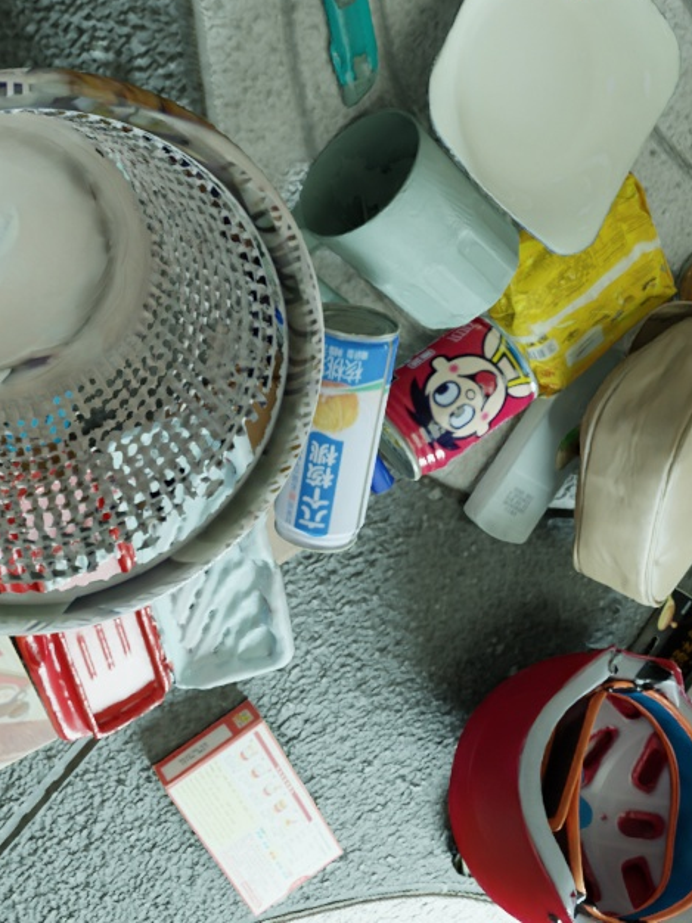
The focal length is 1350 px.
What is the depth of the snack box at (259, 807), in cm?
91.7
